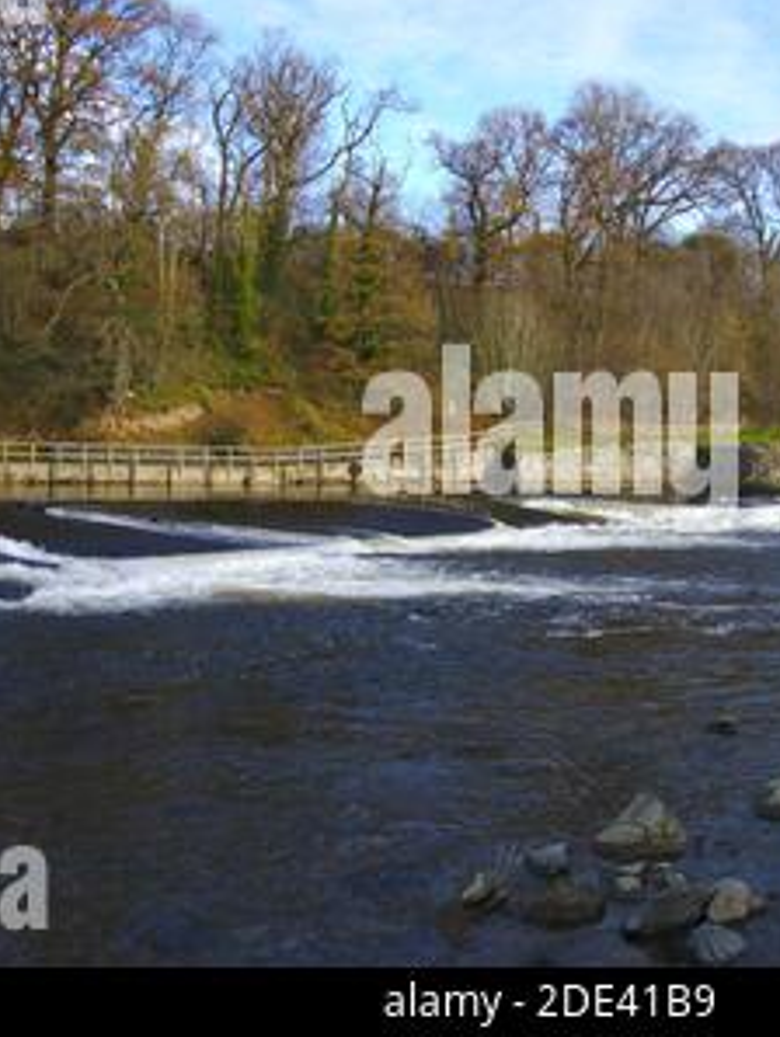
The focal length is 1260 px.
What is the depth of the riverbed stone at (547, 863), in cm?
714.1
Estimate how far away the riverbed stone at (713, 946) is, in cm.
605.5
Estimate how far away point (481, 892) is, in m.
6.730
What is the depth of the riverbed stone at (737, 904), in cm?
647.7
